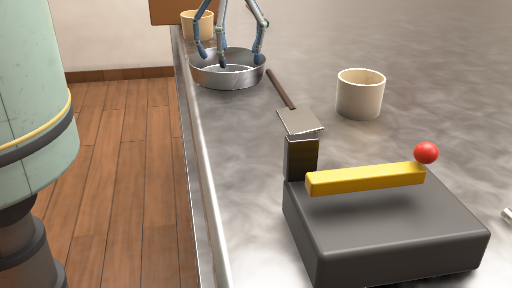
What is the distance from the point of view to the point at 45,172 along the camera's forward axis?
0.557 m

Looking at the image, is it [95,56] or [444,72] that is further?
[95,56]

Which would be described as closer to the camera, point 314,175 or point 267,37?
point 314,175

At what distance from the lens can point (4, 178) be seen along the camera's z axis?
1.677 feet

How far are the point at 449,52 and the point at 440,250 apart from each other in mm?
880

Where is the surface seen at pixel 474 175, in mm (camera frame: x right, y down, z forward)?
(339, 49, 661)

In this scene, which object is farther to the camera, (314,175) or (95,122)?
(95,122)

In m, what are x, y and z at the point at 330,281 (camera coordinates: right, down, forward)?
(0.078, 0.144, 0.446)

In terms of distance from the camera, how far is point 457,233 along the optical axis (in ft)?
1.507

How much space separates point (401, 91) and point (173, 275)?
3.510ft

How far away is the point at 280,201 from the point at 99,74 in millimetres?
2873

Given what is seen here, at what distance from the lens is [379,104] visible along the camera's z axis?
0.810m

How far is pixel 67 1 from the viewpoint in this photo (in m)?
2.902

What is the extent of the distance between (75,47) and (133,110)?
2.478ft

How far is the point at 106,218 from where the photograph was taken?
184.1 centimetres

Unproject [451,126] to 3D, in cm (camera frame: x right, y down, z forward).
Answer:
(36.7, -3.3, 80.1)

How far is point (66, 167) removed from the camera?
596mm

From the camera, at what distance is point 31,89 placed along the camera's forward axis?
1.677 ft

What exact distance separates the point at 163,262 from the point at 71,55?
6.790ft

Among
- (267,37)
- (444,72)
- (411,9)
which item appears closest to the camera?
(444,72)

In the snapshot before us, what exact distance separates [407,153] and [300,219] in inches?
12.40

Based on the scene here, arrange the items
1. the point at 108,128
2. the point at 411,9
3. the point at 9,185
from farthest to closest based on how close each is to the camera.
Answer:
the point at 108,128 > the point at 411,9 > the point at 9,185

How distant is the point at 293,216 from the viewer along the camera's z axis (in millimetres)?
514
